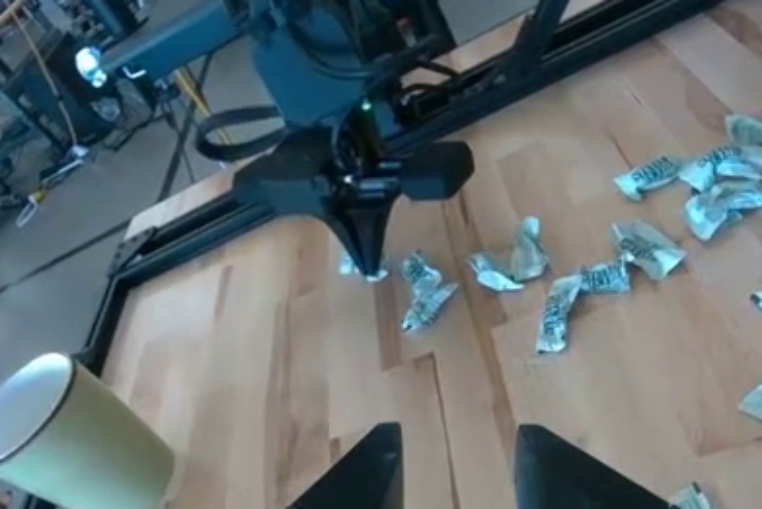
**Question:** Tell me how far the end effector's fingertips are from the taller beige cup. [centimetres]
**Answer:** 39.2 cm.

